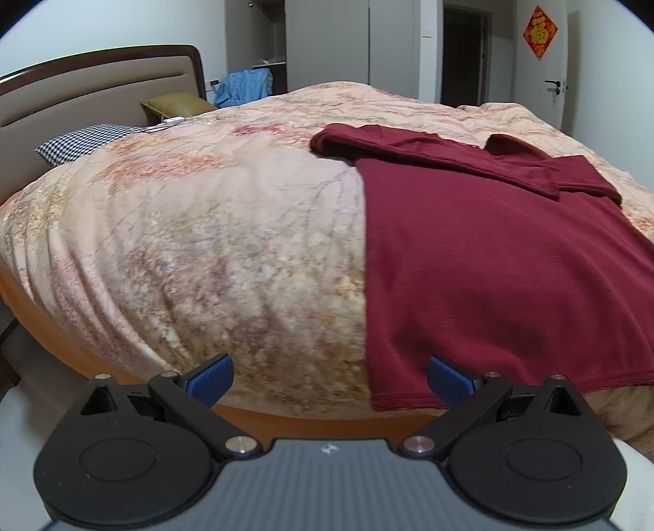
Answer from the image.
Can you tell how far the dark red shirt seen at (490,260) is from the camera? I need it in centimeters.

19.5 cm

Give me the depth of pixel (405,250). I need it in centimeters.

20.4 cm

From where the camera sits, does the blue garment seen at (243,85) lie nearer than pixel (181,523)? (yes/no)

No

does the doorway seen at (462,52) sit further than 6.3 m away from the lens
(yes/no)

No

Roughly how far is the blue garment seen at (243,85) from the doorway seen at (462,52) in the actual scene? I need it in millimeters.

3081 mm

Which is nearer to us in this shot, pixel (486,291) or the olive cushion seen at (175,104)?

Pixel (486,291)

